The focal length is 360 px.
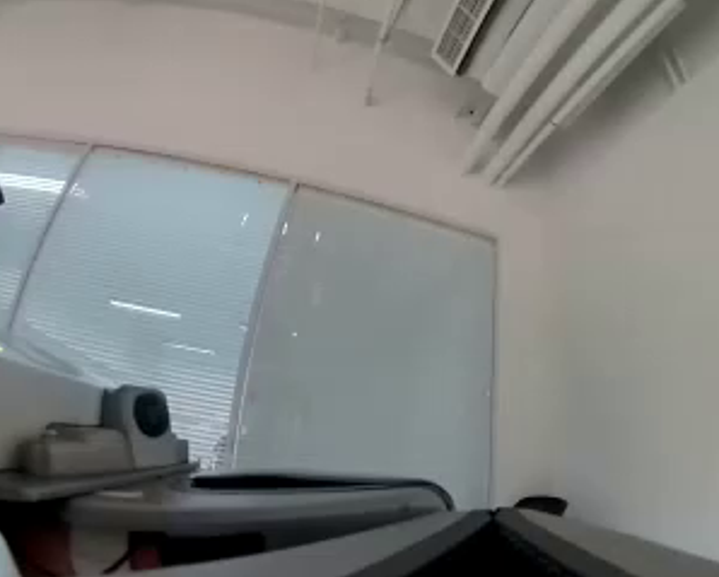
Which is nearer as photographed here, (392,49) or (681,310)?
(681,310)

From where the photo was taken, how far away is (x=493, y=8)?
1419mm

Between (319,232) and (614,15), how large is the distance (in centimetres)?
162.2

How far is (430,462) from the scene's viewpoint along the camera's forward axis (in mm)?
1471

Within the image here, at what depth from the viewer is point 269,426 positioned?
4.847 ft

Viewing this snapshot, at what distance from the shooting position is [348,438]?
1.485 m

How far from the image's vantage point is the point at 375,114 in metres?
2.202

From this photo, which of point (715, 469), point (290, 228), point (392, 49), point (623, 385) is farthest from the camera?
point (392, 49)

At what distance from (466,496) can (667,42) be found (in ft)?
7.820

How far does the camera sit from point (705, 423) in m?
0.730

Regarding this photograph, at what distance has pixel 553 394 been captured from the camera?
1.610 m

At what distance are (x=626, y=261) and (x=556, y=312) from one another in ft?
1.801

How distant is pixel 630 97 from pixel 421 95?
1337 millimetres

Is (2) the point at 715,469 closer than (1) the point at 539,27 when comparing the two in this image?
Yes

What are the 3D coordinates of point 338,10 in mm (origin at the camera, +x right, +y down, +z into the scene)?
(-248, -1789, 2207)

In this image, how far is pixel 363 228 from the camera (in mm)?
1881

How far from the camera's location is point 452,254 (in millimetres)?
1889

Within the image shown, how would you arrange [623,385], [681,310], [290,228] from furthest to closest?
[290,228], [623,385], [681,310]

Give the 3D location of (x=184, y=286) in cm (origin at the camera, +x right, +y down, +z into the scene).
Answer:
(-76.7, -2.0, 165.7)

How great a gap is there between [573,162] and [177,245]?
212.2cm

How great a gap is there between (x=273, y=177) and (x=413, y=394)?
1.266 m

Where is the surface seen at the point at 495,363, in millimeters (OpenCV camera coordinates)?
(653, 367, 1677)

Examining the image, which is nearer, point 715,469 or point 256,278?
point 715,469
